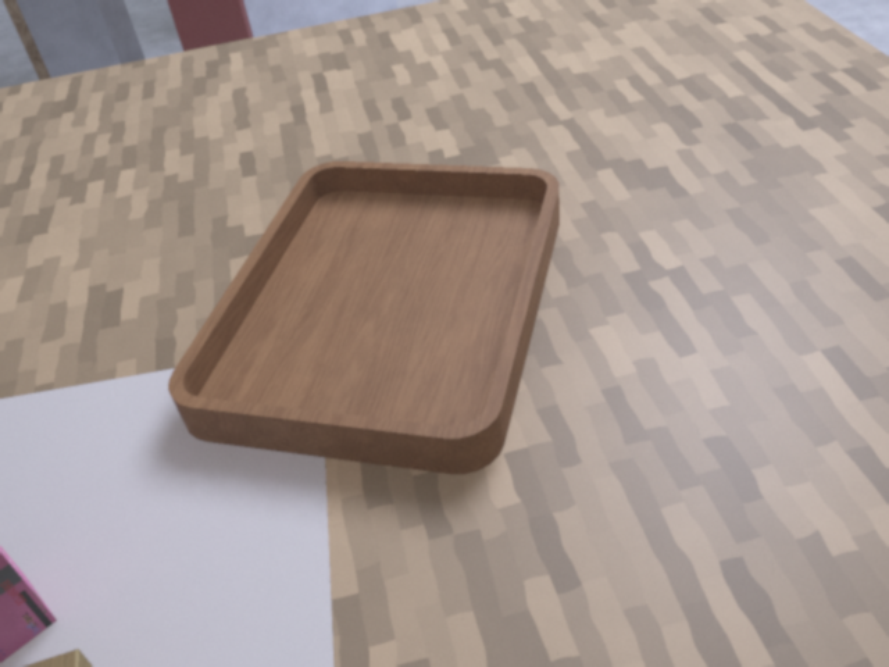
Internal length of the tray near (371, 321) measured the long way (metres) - 0.257 meters
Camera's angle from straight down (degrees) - 48 deg
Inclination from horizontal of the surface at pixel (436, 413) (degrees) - 0 deg
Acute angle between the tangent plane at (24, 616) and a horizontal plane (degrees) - 90 deg
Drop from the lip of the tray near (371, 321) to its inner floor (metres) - 0.023 meters
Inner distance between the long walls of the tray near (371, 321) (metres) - 0.192 meters
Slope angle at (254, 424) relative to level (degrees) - 90 deg
